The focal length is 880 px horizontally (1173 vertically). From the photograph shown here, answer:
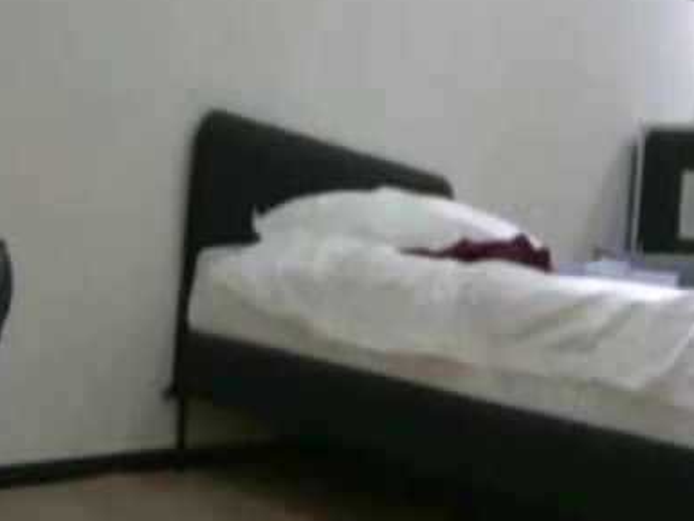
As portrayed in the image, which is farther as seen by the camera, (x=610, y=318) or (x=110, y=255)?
(x=110, y=255)

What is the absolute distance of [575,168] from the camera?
4.99 m

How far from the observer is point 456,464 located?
6.971 ft

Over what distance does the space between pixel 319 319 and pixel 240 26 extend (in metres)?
0.91

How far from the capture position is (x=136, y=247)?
2608 millimetres

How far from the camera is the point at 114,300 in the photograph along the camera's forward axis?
255.8cm

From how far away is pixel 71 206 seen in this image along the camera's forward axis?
242.0cm

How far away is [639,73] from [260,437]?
3.58 meters

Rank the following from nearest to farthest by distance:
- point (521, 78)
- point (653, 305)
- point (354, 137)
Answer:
point (653, 305)
point (354, 137)
point (521, 78)

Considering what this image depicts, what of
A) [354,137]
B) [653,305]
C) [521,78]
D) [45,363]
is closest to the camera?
[653,305]

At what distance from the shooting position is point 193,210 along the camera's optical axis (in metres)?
2.76

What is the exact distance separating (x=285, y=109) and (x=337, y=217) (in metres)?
0.50

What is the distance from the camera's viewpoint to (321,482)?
2.85 m

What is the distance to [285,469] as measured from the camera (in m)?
2.99

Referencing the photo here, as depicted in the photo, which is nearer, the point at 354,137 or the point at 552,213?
the point at 354,137

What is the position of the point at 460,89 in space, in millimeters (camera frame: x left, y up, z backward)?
(-501, 577, -3984)

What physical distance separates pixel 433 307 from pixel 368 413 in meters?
0.29

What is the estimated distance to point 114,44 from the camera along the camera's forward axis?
2493 millimetres

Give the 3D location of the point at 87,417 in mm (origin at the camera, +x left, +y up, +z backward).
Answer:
(759, -342, -2517)

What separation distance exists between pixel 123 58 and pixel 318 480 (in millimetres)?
1187

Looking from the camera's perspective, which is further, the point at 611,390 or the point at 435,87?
the point at 435,87

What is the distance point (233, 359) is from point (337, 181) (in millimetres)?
827

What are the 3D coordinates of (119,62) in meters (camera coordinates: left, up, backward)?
(0.661, 0.431, -2.515)
